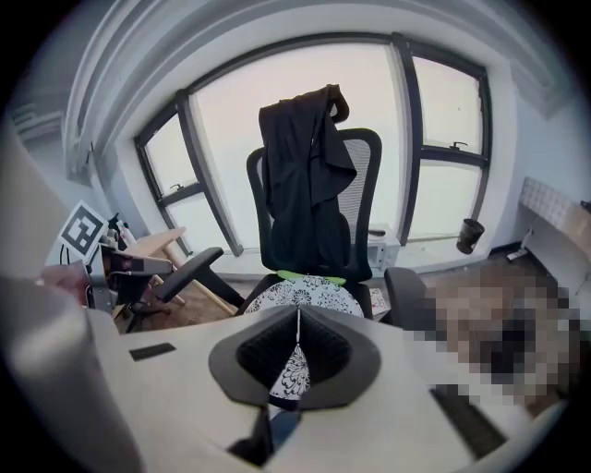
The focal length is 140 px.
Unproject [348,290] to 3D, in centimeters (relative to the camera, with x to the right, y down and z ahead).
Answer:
(19.6, 20.1, 48.6)

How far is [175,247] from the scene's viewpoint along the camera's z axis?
61.76 inches

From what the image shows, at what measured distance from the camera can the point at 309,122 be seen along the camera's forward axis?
0.401 metres

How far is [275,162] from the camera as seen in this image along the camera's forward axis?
46.9 centimetres

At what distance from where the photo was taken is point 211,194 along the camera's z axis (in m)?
1.108

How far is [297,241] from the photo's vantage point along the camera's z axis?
1.699 feet

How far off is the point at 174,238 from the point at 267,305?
545mm

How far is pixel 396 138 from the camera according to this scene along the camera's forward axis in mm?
707

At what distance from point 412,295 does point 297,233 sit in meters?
0.388

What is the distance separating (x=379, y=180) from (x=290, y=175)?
30.63 inches

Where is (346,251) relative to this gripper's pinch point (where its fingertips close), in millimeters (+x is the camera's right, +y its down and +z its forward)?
(180, -3, 352)

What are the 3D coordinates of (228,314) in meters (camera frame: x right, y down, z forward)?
(-0.535, 0.614, 0.958)

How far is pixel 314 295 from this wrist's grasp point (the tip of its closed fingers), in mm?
413

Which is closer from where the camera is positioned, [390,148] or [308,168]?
[308,168]

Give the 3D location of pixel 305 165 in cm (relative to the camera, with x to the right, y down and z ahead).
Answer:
(3.0, -23.9, 43.7)

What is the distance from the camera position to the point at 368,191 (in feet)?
1.316

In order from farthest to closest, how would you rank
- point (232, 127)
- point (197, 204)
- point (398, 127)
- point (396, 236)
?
1. point (197, 204)
2. point (396, 236)
3. point (232, 127)
4. point (398, 127)

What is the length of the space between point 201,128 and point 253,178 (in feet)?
3.212

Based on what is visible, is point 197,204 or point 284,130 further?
point 197,204

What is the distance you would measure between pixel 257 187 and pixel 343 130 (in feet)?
1.262

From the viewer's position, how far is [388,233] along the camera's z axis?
86.0 centimetres

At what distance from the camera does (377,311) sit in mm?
758

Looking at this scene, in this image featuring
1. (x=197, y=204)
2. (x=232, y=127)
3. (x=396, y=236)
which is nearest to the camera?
(x=232, y=127)

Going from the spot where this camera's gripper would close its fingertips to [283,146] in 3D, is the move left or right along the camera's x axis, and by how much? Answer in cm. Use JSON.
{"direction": "left", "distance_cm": 3.8}

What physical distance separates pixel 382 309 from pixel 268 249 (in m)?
0.818

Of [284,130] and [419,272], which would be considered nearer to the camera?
[284,130]

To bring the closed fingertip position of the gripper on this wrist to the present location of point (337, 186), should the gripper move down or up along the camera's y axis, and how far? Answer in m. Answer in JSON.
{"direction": "up", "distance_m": 0.216}
